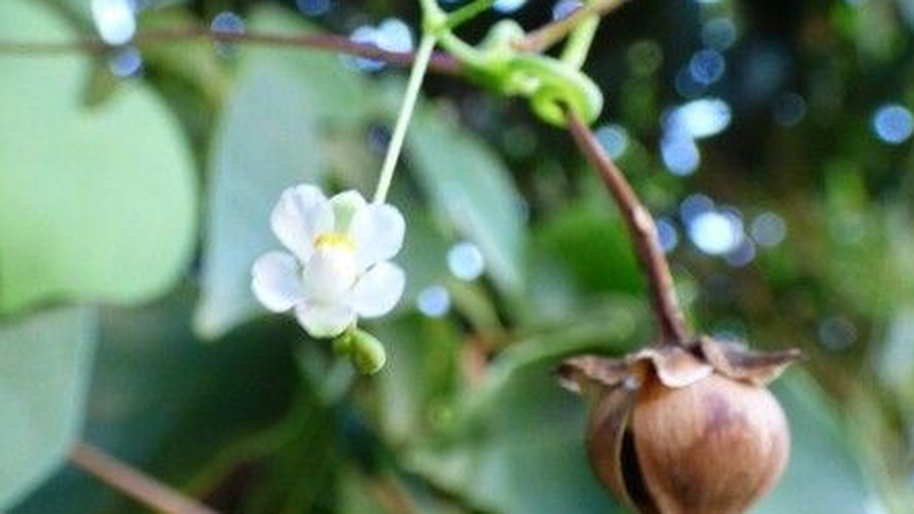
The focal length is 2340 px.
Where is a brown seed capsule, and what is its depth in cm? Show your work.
Position in the image: (684, 434)
Opposite edges: (573, 357), (755, 500)
Span in the image = √((755 − 573)² + (500 − 357)²) = 231 px
Actual span ≈ 1.2 cm
Depth = focal length × actual span / span in the image = 2340 × 1.2 / 231 = 12.2 cm
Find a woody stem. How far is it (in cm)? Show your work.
Position in the image: (637, 237)
Opposite edges: (575, 115), (687, 343)
Span in the image = √((687 − 575)² + (343 − 115)²) = 254 px
Actual span ≈ 1.3 cm
Depth = focal length × actual span / span in the image = 2340 × 1.3 / 254 = 12.0 cm
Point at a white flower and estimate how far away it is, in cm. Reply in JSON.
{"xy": [332, 260], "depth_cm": 11.4}
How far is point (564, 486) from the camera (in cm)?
19.4
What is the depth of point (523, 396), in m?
0.20
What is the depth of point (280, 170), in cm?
17.8
